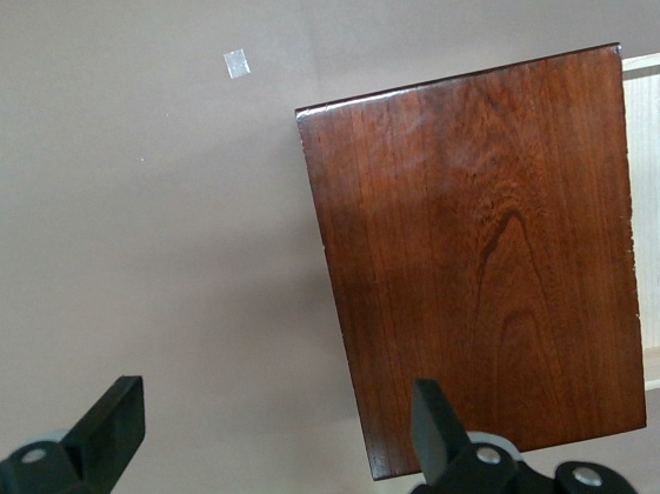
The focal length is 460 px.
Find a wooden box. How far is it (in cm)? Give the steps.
Position in the image: (480, 260)
Endpoints: (334, 297), (631, 235)
Apparent span = √((631 - 334)² + (297 - 235)²) = 303 px
Real span ≈ 25.2 cm
Depth = focal length × real span / apparent span = 460 × 25.2 / 303 = 38.3 cm
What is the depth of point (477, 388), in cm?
40.0
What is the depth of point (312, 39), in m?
0.538
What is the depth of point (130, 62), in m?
0.538
